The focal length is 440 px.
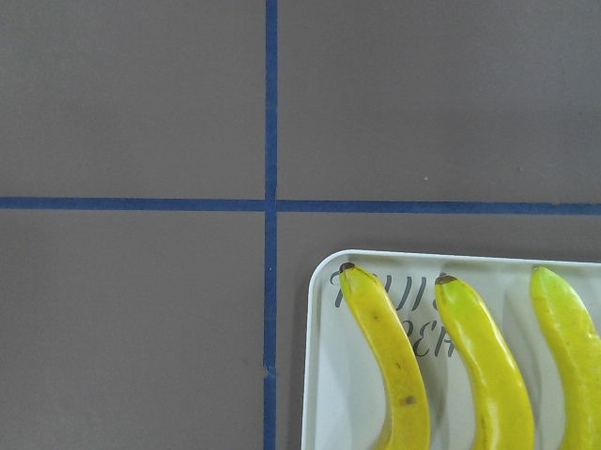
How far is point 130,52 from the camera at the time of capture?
362 mm

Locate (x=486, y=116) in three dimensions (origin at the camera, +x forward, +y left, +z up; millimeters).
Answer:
(364, -155, 93)

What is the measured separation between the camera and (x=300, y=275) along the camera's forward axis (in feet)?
1.18

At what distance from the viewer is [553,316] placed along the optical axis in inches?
13.09

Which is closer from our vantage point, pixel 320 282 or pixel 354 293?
pixel 354 293

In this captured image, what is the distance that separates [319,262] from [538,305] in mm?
175

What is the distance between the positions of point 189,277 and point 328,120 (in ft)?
0.57

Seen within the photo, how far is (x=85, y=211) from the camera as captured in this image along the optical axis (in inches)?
14.06

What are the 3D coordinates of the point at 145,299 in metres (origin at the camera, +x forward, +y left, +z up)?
(0.356, 0.127, -0.059)

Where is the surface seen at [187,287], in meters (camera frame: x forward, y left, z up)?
(0.356, 0.093, -0.049)

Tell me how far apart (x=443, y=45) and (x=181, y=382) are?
0.35 m

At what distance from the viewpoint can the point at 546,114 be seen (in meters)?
0.36

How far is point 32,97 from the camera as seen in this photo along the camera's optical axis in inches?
14.15

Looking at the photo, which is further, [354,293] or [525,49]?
[525,49]

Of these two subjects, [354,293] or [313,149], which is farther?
[313,149]

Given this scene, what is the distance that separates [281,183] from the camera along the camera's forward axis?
36.0cm

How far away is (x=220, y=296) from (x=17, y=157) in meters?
0.20

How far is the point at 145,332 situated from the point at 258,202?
141 mm

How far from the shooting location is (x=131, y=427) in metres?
0.35

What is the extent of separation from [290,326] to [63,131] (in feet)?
0.81

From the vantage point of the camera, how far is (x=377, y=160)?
362mm
